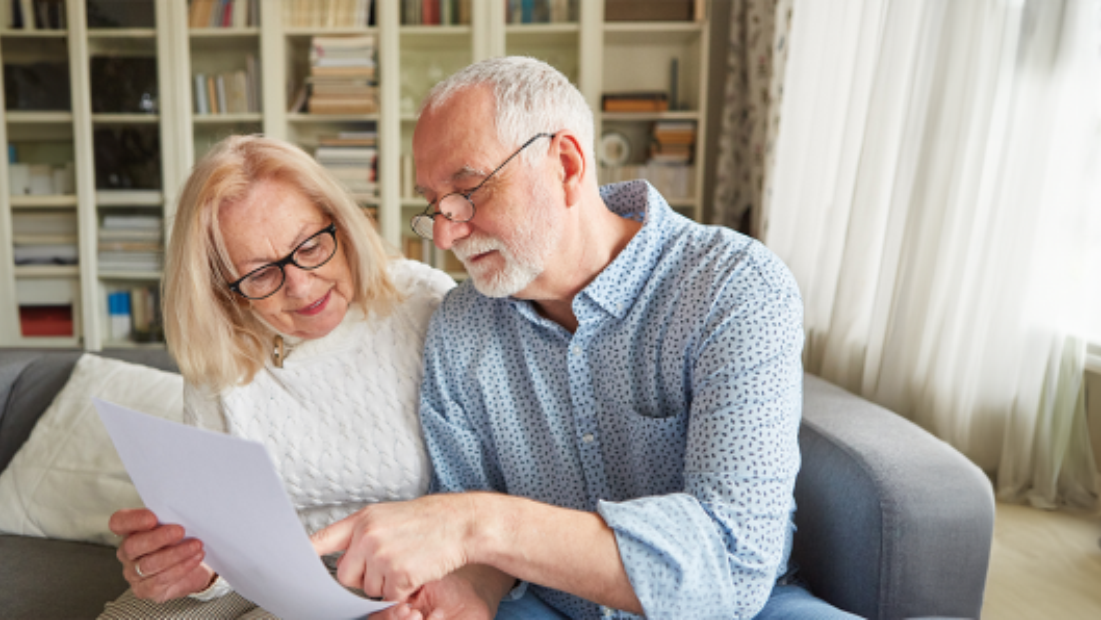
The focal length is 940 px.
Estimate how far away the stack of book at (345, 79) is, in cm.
354.3
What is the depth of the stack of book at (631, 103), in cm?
350.8
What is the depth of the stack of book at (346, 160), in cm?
362.9
